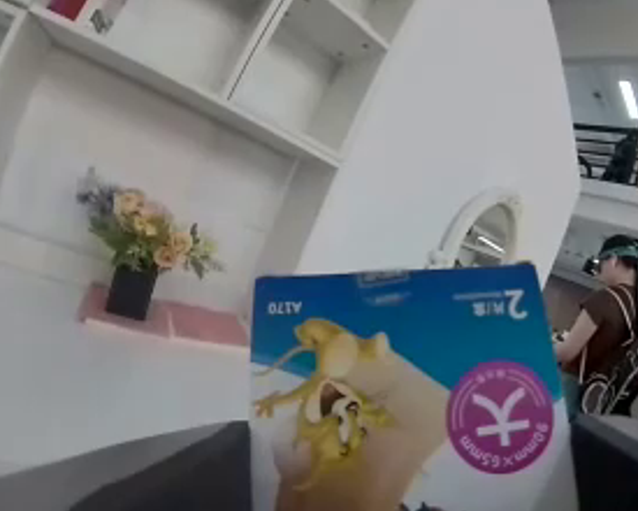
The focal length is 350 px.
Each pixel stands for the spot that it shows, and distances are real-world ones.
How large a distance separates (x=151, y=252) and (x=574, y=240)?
5184 mm

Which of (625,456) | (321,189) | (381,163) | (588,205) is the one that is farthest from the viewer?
(588,205)

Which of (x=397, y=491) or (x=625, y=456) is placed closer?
(x=625, y=456)

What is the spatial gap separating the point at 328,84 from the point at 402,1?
12.34 inches

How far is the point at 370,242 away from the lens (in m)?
1.22

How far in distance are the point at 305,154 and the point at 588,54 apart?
4944 millimetres

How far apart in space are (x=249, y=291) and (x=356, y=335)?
0.98 m

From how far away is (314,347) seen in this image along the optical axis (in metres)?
0.10

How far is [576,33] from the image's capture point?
3.50 meters

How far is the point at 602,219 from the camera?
3.13 m

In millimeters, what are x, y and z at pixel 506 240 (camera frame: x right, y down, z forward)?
(939, -81, 1587)

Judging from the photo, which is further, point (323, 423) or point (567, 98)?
point (567, 98)

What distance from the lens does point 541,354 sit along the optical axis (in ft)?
0.27

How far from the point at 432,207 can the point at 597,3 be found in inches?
205.92

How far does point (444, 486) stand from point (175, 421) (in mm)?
573

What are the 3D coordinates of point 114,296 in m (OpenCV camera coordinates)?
(-0.440, 0.083, 0.741)

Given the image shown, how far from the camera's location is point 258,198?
100.6 cm

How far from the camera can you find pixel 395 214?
1.23 meters

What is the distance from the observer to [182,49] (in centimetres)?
79.9

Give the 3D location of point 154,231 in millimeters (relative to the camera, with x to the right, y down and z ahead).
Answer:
(-295, -43, 631)

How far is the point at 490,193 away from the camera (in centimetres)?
140.4

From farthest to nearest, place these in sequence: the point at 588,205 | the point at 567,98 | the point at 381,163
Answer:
the point at 588,205
the point at 567,98
the point at 381,163

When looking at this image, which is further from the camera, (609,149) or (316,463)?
(609,149)
